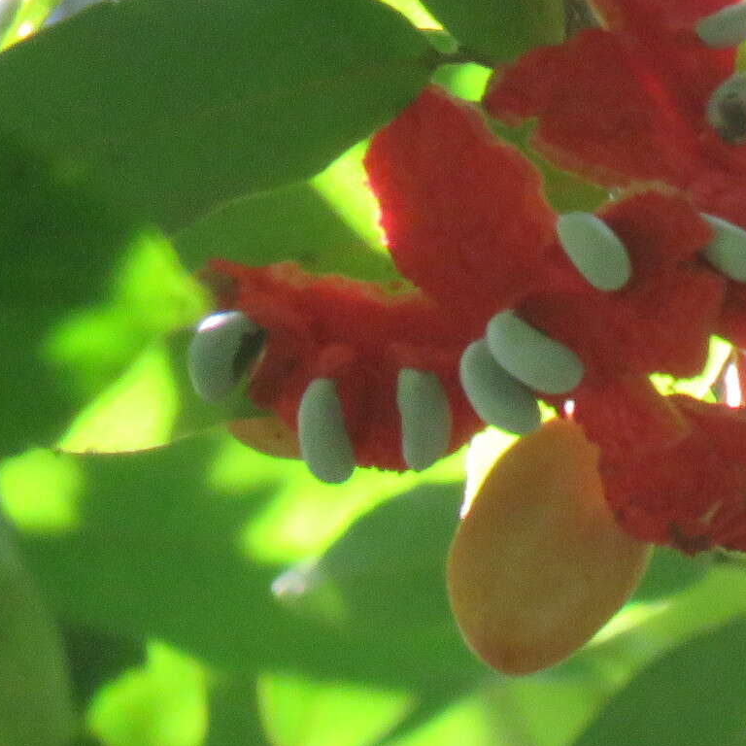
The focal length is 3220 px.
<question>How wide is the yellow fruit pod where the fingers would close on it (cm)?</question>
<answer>2.0</answer>
